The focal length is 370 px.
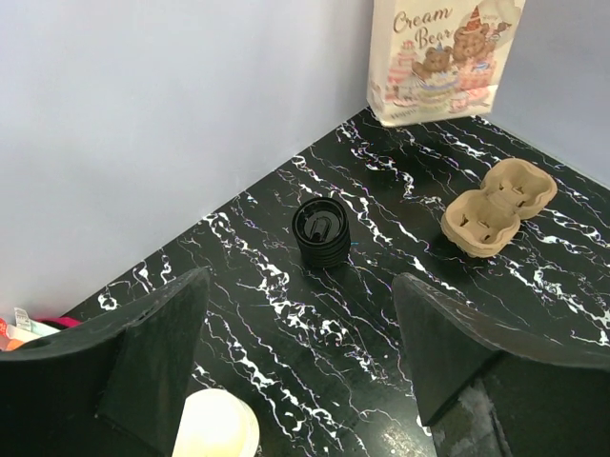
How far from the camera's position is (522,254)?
0.641 m

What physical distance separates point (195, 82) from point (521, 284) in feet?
1.978

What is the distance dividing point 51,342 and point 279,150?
703mm

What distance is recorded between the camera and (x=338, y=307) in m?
0.612

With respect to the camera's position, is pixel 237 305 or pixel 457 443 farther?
pixel 237 305

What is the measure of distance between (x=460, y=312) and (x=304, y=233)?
0.514 m

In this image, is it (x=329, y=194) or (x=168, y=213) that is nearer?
(x=168, y=213)

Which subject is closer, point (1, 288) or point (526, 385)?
point (526, 385)

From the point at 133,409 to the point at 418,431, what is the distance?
524mm

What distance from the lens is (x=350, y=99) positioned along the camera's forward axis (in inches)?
31.60

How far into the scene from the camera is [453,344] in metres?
0.093

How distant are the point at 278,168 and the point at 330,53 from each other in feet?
0.794

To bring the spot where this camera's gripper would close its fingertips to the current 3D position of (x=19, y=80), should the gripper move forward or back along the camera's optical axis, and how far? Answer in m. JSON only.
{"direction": "forward", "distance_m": 0.236}

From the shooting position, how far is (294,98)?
0.683 meters

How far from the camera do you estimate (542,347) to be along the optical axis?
0.253 ft

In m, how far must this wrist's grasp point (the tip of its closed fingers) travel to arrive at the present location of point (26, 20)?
0.411

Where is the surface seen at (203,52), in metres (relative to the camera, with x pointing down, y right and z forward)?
(-0.246, -0.141, 0.506)

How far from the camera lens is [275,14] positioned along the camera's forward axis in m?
0.545

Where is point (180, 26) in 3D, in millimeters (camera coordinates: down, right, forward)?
(-259, -158, 462)

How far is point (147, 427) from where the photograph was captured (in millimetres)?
92

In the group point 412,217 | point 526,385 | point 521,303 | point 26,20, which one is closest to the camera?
point 526,385

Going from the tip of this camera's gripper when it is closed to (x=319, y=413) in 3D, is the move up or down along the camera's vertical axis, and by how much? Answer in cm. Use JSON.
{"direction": "down", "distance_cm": 24.1}

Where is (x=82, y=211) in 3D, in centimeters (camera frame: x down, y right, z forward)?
(-2.9, -32.4, 53.3)

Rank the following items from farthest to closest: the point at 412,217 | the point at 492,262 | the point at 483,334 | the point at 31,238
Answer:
the point at 412,217
the point at 492,262
the point at 31,238
the point at 483,334

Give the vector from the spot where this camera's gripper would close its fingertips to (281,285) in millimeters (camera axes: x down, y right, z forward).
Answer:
(72, -41, 491)

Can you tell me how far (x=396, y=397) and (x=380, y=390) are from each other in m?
0.024

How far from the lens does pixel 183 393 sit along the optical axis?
12.1cm
